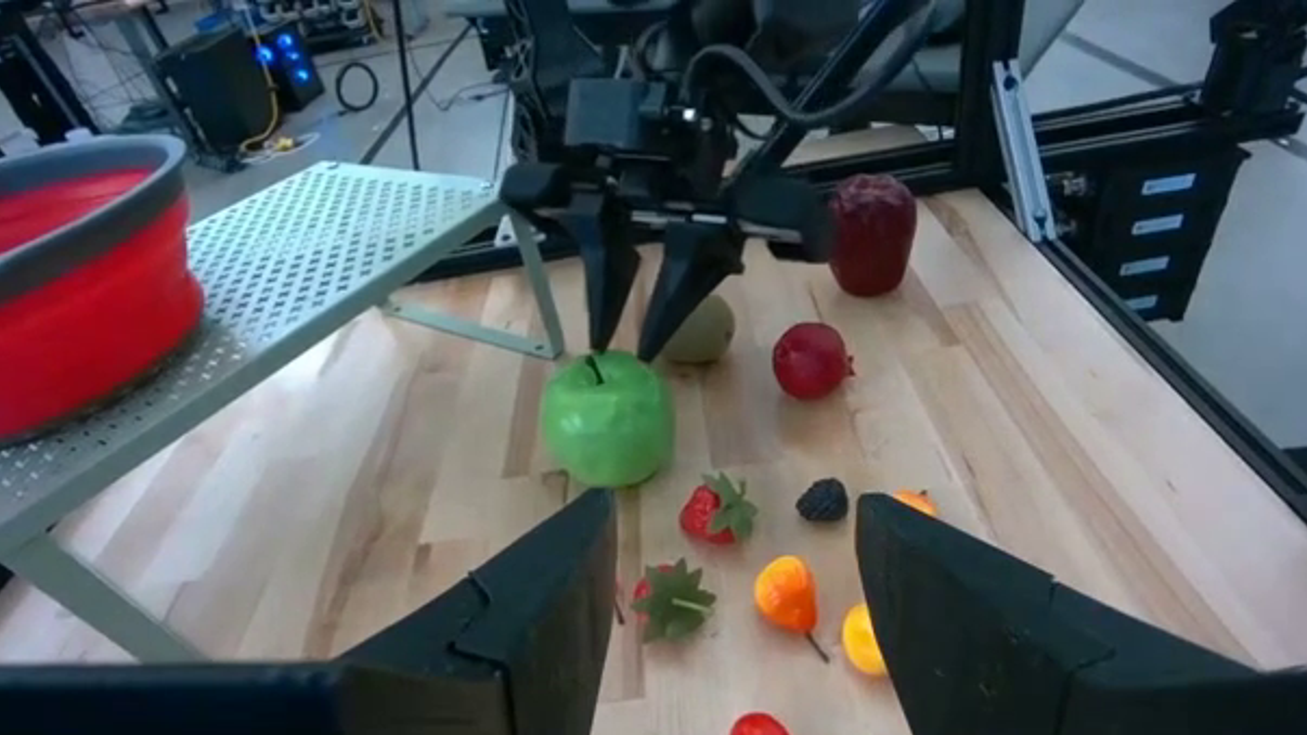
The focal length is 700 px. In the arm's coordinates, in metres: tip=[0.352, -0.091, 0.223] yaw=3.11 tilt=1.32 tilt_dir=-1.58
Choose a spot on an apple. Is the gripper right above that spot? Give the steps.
Apple: pixel (607, 423)
Spot straight below the gripper: below the picture
Error right in the picture ≈ -0.062 m
Error up in the picture ≈ 0.224 m
Picture right, in the arm's axes = (cos(yaw), sin(yaw)) = (cos(3.11), sin(3.11)) = (-1.000, 0.032)
Picture up, in the arm's axes = (-sin(yaw), cos(yaw)) = (-0.032, -1.000)
Move = error right × picture right + error up × picture up = -0.062 × (-1.000, 0.032) + 0.224 × (-0.032, -1.000) = (0.055, -0.226) m
Target = tip + move = (0.352, -0.091) + (0.055, -0.226) = (0.407, -0.317) m
Length of the move = √(0.055² + (-0.226)²) = 0.233 m
Lined up (within 0.02 m)? 0.233 ≥ 0.02, so no
